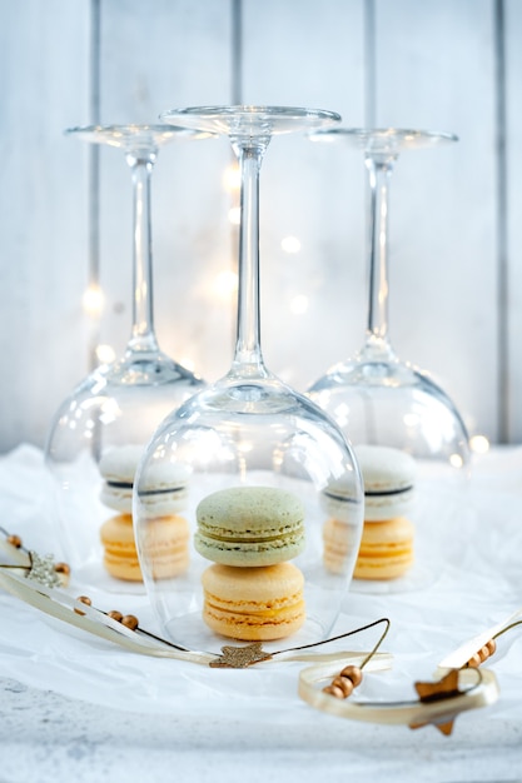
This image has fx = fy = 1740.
Q: The surface at column 397, row 387 or the gold glitter star @ column 240, row 657, farther from camera?
A: surface at column 397, row 387
Q: Which is nearer to us in this shot, the surface at column 407, row 585 or the green macaron @ column 249, row 527?
A: green macaron @ column 249, row 527
Q: Depth reading at the yellow macaron @ column 253, row 601? I need it in cm. Number only.
A: 72.2
